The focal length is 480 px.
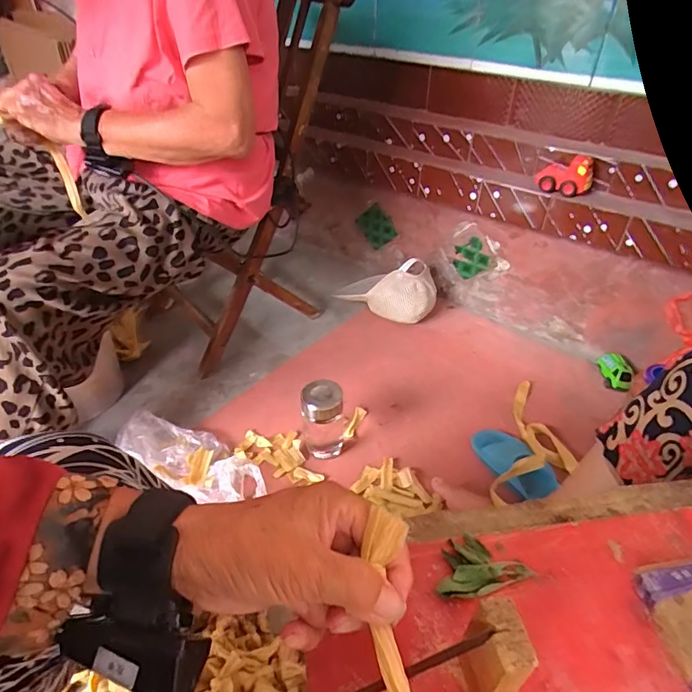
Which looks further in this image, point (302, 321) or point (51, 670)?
point (302, 321)

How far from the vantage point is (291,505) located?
0.25 meters

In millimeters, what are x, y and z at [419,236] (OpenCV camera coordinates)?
(189, -283, 1235)

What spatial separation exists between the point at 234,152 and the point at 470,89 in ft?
2.04

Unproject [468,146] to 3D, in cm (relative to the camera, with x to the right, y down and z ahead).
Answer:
(27.5, -45.1, 107.6)

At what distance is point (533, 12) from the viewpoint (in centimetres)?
93.1

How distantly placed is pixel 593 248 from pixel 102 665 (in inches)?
42.29

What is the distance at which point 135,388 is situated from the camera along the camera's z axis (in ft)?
3.51

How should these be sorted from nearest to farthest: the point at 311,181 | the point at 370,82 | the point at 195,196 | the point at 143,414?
the point at 195,196 → the point at 143,414 → the point at 370,82 → the point at 311,181

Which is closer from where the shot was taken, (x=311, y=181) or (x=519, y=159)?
(x=519, y=159)

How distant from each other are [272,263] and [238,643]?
40.50 inches

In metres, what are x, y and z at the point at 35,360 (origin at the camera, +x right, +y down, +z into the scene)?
(-0.417, 0.019, 0.643)

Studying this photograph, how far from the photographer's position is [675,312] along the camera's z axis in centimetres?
97.0

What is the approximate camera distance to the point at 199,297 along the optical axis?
4.255 ft

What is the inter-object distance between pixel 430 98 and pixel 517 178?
281 millimetres

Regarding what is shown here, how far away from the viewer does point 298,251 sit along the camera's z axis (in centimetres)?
146.9

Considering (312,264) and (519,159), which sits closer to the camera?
(519,159)

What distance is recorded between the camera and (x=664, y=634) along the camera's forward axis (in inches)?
11.25

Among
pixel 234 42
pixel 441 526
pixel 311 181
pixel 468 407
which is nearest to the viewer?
pixel 441 526

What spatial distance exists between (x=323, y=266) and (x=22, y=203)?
788mm

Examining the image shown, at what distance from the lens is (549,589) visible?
318 mm

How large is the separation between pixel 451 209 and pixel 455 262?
14.7cm

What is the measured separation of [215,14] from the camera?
2.006 ft
